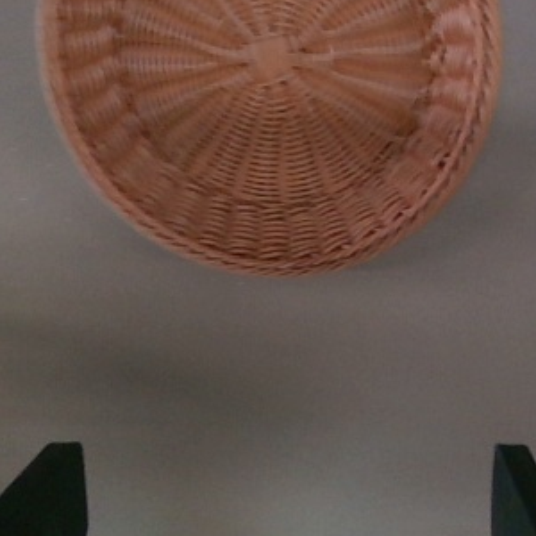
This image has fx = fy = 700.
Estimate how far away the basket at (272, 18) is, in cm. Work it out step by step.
True span ≈ 29.0 cm
Opposite edges: (40, 38), (499, 38)
Apparent span = 499 − 40 = 459 px
Depth = focal length × true span ÷ apparent span = 700 × 29.0 ÷ 459 = 44.2 cm
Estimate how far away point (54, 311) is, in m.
0.566
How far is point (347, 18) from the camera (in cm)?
47.2
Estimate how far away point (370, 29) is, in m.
0.474
